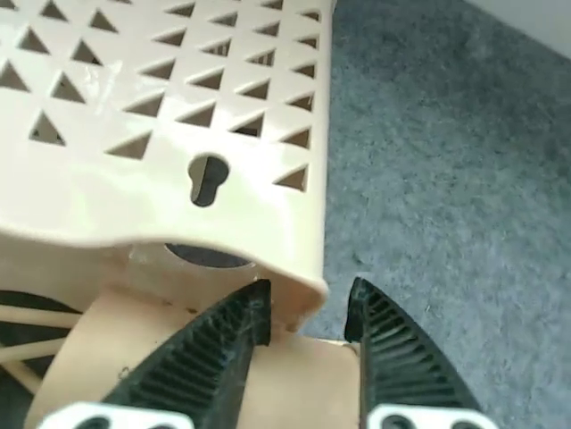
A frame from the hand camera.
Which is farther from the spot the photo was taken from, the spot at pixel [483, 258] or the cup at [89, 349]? That's the spot at pixel [483, 258].
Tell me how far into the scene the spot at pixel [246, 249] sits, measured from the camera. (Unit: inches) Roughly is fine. It's 4 in away.
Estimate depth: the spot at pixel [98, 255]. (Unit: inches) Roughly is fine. 5 in or so.
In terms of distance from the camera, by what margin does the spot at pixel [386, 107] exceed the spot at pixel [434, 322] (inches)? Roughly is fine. Around 2 in deeper.
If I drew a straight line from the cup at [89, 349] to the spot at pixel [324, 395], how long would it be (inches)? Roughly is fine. It's about 3 in.
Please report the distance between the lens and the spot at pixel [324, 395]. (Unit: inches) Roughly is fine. Approximately 5 in.
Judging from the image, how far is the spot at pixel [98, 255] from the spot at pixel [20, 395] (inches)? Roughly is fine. Roughly 3 in.
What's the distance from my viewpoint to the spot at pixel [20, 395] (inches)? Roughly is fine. Depth: 6 in.
